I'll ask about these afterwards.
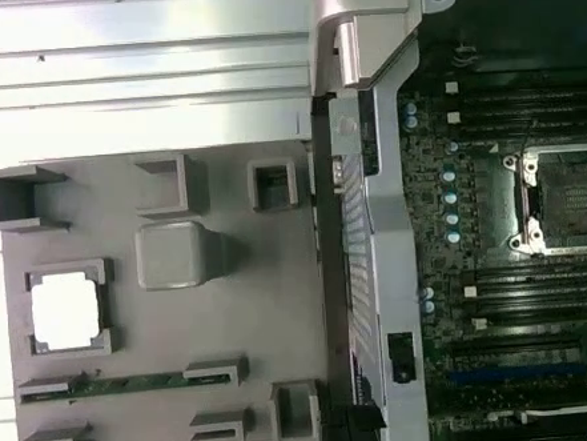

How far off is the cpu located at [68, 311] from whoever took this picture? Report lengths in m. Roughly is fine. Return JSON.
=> {"answer_m": 0.36}
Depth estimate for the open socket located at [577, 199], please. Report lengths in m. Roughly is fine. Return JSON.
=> {"answer_m": 0.35}
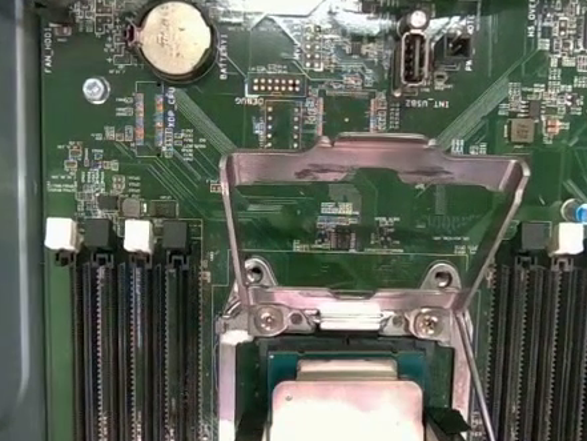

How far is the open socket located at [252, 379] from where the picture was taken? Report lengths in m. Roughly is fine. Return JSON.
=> {"answer_m": 0.16}
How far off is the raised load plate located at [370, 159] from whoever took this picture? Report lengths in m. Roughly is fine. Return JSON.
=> {"answer_m": 0.15}
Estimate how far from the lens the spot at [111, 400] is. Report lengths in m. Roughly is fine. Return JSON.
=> {"answer_m": 0.16}
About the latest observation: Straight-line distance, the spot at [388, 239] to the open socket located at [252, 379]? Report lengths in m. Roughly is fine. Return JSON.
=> {"answer_m": 0.06}
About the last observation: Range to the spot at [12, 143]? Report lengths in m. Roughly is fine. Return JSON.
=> {"answer_m": 0.15}
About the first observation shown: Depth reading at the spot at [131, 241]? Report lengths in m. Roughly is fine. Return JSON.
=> {"answer_m": 0.37}
